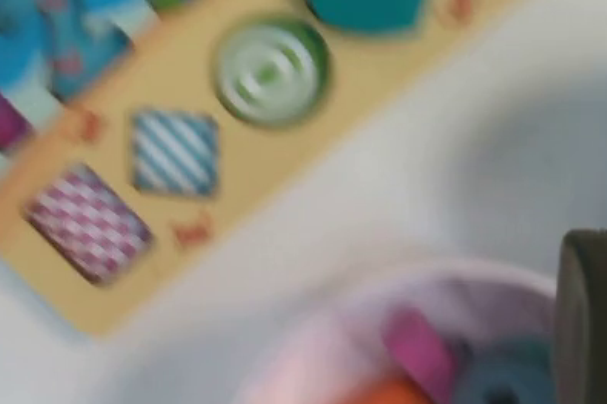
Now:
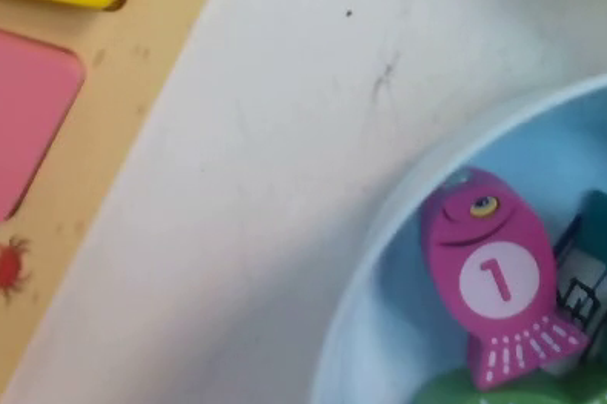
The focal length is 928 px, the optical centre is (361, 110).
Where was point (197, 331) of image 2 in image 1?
[555, 133]
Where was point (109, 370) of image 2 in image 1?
[493, 136]
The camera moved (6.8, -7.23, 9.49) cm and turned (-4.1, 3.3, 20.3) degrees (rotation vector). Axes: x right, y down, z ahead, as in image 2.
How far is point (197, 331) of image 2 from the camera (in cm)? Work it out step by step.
In image 1: (555, 133)
Lens distortion: small
With the camera's turn undone = (555, 133) rotated by (4.1, -3.3, -20.3) degrees = (486, 9)
Parallax in y = 9 - 331 = -322 px
Pixels from centre = 9 - 110 = -101 px
Depth = (focal length * move down - pixels from centre * move ahead) / parallax = (928 * (-7.23) - (-101) * 9.49) / (-322) = (-6709.44 - (-958.49)) / (-322) = -5750.95 / (-322) = 17.9 cm
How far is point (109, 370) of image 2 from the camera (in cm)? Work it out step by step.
In image 1: (493, 136)
Lens distortion: small
With the camera's turn undone = (493, 136) rotated by (4.1, -3.3, -20.3) degrees = (429, 33)
Parallax in y = 33 - 370 = -337 px
Pixels from centre = 33 - 110 = -77 px
Depth = (focal length * move down - pixels from centre * move ahead) / parallax = (928 * (-7.23) - (-77) * 9.49) / (-337) = (-6709.44 - (-730.73)) / (-337) = -5978.71 / (-337) = 17.7 cm
